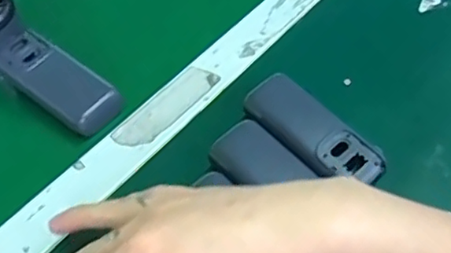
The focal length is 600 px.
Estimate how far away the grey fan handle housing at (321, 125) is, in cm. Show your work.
Edges: (256, 87), (373, 183)
Actual size ≈ 10.5 cm
Size in pixels = √((373 − 256)² + (183 − 87)²) = 151 px
Distance from the camera = focal length × actual size / size in pixels = 600 × 10.5 / 151 = 41.7 cm
